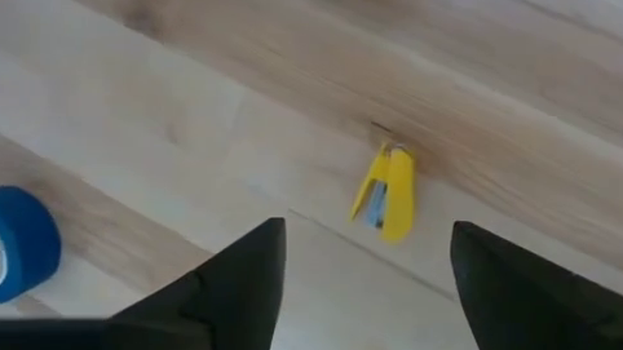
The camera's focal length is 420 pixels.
Query: Is the surface at (229, 253) or the surface at (500, 75) the nearer one?
Result: the surface at (229, 253)
Query: Is the small yellow plastic stapler at (384, 193) or the surface at (109, 297) the nearer one?
Result: the small yellow plastic stapler at (384, 193)
Query: Tell me the distance between the wooden table at (588, 124) and the small yellow plastic stapler at (384, 193). Measure in centimetres.
Result: approx. 8.4cm
Query: Checking: how far is the wooden table at (588, 124) from my camera right now? Measure in centimetres.
Result: approx. 15.8cm
Query: Range to the surface at (416, 66)? Measure in centimetres.
Result: approx. 17.1cm
Query: What depth would a depth sensor at the camera report for the surface at (394, 185)? Measure in centimetres.
Result: approx. 16.9cm
Query: Please tell me the depth of the surface at (517, 32) as seen from the camera. Measure in centimetres.
Result: approx. 15.7cm
